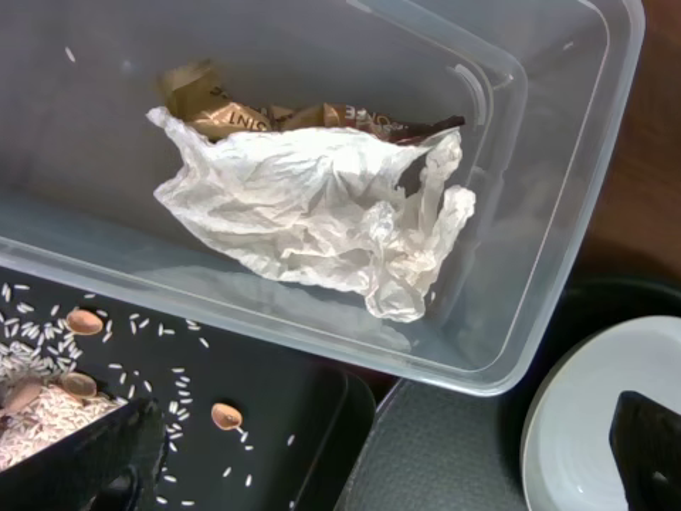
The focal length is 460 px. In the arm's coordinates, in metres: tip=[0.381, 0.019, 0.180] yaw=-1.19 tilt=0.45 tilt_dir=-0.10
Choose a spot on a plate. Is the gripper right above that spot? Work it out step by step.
Plate: pixel (657, 355)
Where the gripper would land: (324, 296)
Offset right in the image ≈ 0.242 m
Offset up in the image ≈ -0.052 m
Image right, in the arm's axes = (cos(yaw), sin(yaw)) = (cos(-1.19), sin(-1.19)) = (0.372, -0.928)
Image up, in the arm's axes = (-sin(yaw), cos(yaw)) = (0.928, 0.372)
Move = offset right × image right + offset up × image up = 0.242 × (0.372, -0.928) + (-0.052) × (0.928, 0.372) = (0.042, -0.244) m
Target = tip + move = (0.381, 0.019) + (0.042, -0.244) = (0.423, -0.225) m
Length of the move = √(0.042² + (-0.244)²) = 0.248 m
Lined up (within 0.02 m)? 0.248 ≥ 0.02, so no
